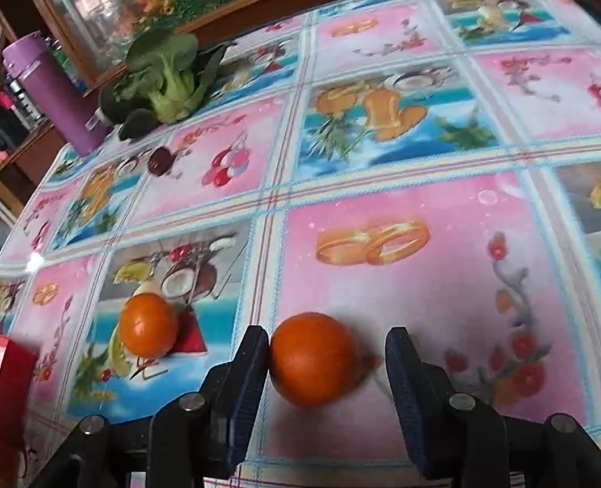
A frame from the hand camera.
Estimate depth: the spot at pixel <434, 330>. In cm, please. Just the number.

12.4

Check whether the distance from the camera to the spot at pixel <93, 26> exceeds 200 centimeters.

No

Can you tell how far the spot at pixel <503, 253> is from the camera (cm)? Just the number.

13.0

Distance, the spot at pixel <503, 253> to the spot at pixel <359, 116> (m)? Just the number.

0.142

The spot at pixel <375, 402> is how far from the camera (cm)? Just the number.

11.6

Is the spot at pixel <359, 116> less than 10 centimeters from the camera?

No

